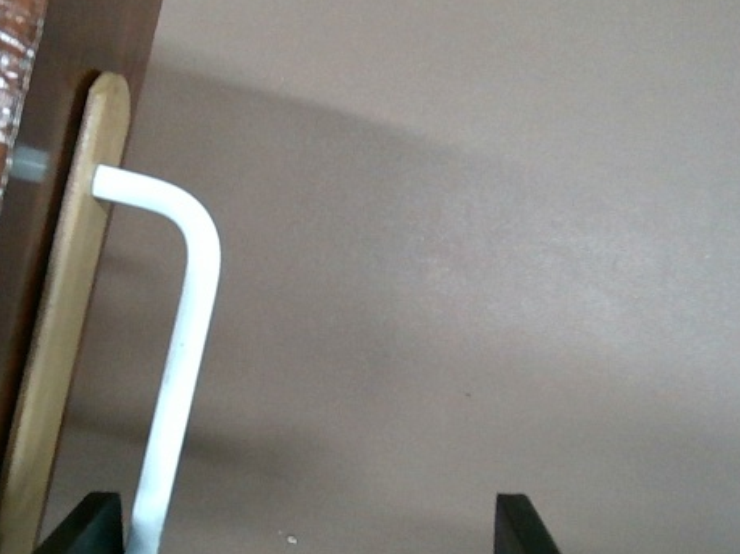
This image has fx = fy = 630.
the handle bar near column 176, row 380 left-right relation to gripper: left
